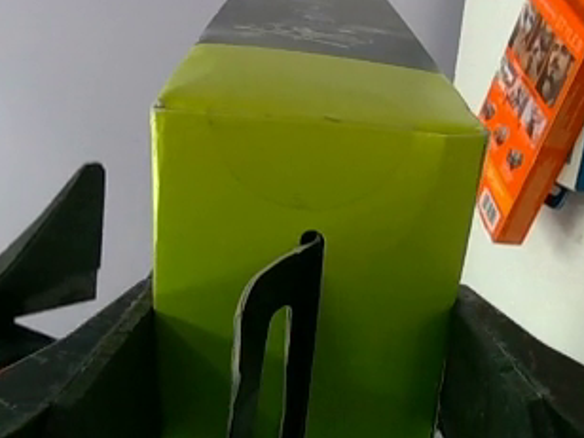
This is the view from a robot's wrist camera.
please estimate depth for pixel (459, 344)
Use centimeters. 11.9
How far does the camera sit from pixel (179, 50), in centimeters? 79.2
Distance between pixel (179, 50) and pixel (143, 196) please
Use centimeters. 16.1
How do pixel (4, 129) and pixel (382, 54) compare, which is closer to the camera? pixel (382, 54)
